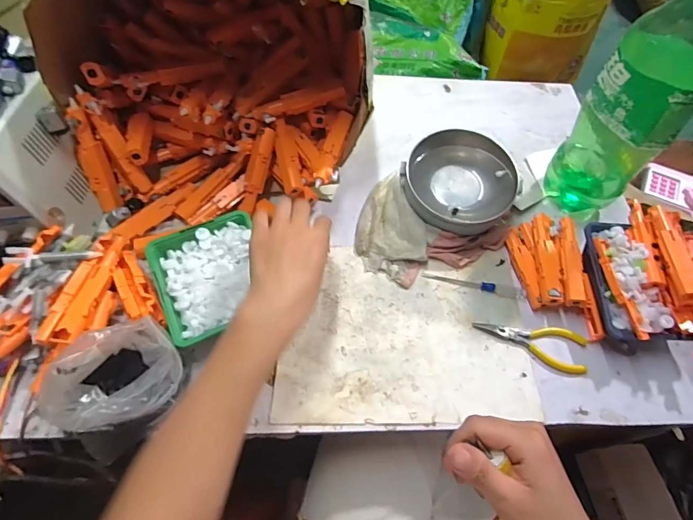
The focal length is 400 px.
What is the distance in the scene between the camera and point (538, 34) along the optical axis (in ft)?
3.185

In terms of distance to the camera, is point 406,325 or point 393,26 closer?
point 406,325

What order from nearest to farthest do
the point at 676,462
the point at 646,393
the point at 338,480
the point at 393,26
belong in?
the point at 646,393
the point at 338,480
the point at 393,26
the point at 676,462

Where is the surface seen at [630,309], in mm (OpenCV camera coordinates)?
(306, 53, 401)

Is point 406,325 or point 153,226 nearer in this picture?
point 406,325

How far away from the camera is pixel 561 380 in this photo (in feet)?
1.386

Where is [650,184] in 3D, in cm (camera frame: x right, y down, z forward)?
(54.4, -13.4, 64.6)

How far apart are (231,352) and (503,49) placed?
43.50 inches

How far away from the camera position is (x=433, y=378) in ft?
1.400

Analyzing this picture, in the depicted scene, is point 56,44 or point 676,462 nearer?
point 56,44

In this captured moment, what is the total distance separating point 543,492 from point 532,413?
156 mm

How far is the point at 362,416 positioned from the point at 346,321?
10.2 cm

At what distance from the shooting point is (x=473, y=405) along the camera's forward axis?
40.9 centimetres

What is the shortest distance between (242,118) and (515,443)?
0.453 metres

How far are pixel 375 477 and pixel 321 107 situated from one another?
1.505 feet

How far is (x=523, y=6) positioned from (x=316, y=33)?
2.295 ft

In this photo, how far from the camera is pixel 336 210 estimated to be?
0.542m

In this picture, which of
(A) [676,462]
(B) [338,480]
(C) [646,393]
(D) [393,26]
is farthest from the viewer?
(A) [676,462]

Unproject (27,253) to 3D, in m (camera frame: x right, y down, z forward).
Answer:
(-0.301, -0.008, 0.416)

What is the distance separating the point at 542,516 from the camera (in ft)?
0.836

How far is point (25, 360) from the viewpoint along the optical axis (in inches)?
16.46

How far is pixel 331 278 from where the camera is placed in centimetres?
48.7

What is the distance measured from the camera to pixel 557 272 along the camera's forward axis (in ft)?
1.488
